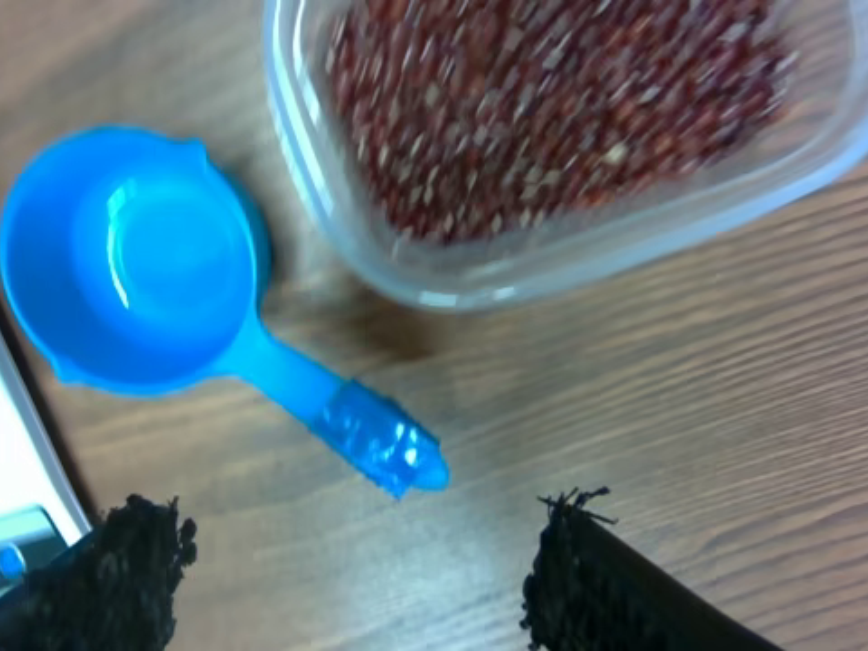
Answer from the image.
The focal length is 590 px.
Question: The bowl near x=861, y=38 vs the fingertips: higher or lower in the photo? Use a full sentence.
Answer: In the photo, the bowl near x=861, y=38 appears higher than the fingertips.

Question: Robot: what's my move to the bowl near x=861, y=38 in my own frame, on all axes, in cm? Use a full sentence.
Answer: I can touch the bowl near x=861, y=38 with my fingertips by moving 12.8 cm right, 7.6 cm up and 9.6 cm forward.

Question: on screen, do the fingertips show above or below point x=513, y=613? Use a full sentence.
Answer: In the image, the fingertips are above point x=513, y=613.

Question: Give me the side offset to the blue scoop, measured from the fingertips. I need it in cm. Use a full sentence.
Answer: I need to move sideways to line up with the blue scoop, and the move is 9.1 cm left.

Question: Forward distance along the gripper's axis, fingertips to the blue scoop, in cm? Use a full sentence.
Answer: The remaining forward travel before the fingers are even with the blue scoop is 15.0 cm.

